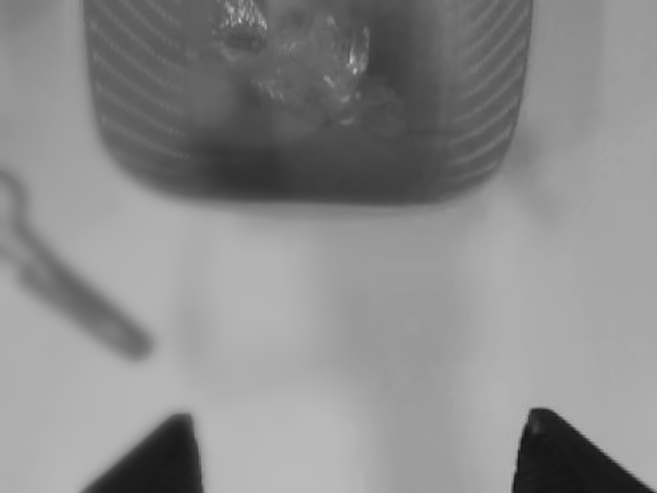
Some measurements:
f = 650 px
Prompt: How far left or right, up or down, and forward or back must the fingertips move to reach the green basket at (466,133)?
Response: Right: 2.0 inches, then up: 0.8 inches, then forward: 7.2 inches.

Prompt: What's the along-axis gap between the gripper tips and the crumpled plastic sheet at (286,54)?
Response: About 9.1 inches.

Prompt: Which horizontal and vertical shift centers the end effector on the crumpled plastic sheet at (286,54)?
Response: Left: 1.1 inches, then up: 1.9 inches.

